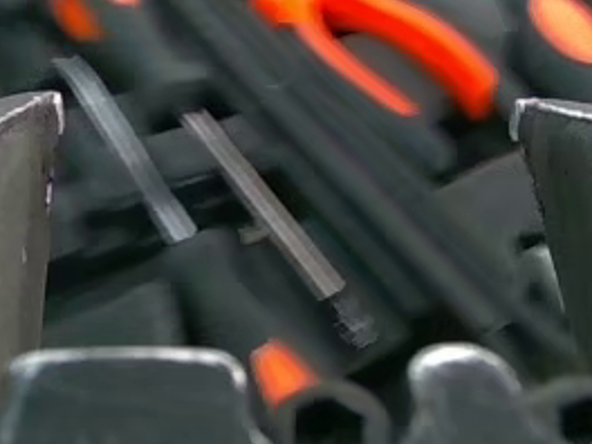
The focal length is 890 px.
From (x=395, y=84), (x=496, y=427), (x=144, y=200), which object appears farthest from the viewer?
(x=395, y=84)

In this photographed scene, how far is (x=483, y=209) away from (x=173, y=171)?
8.4 centimetres

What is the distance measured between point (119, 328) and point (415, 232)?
77 millimetres

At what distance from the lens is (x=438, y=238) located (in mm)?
230

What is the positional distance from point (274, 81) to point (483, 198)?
7.1cm

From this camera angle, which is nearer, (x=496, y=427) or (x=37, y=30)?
(x=496, y=427)

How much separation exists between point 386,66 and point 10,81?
12.1 cm

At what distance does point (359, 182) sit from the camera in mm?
242

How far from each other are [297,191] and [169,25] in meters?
0.08

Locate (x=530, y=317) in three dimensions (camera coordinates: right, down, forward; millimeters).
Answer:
(54, 21, 216)

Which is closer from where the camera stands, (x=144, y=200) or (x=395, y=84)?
(x=144, y=200)

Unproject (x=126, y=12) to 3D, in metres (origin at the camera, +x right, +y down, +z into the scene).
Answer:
(-0.056, -0.070, 0.289)

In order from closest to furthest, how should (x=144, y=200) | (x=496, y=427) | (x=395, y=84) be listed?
(x=496, y=427)
(x=144, y=200)
(x=395, y=84)

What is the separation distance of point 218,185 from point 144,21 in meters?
0.07

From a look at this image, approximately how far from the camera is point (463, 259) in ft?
0.74

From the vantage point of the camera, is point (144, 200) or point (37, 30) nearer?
point (144, 200)

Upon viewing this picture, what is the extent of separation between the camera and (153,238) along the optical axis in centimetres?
24.1

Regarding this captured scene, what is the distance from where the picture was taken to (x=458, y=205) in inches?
9.54

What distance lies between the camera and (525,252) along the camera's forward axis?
9.31 inches

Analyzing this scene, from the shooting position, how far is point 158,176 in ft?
0.81

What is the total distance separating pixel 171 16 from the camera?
292mm

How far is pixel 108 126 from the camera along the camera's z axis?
0.855ft

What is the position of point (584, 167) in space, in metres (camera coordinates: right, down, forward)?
(0.028, -0.006, 0.090)
